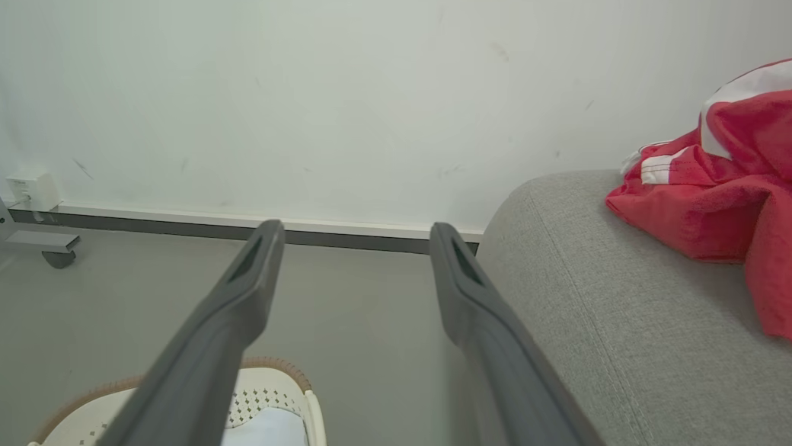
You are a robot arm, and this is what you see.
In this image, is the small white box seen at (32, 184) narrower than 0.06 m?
No
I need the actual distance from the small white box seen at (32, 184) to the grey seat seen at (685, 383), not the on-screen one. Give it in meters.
About 1.163 m
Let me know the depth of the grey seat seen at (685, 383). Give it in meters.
About 0.216 m
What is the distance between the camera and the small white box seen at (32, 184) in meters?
About 0.848 m
